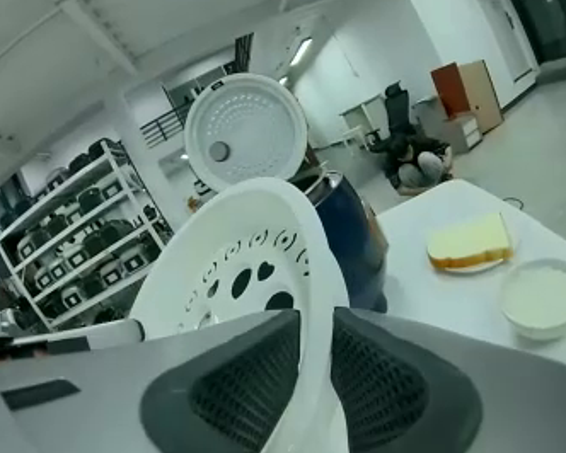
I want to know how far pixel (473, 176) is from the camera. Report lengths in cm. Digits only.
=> 194.7
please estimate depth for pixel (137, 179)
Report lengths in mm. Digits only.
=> 2938
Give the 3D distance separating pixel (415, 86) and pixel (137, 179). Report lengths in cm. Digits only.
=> 380.9
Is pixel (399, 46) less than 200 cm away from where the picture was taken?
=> No.
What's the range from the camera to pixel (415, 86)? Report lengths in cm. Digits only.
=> 285.6
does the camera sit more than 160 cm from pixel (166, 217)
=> Yes.
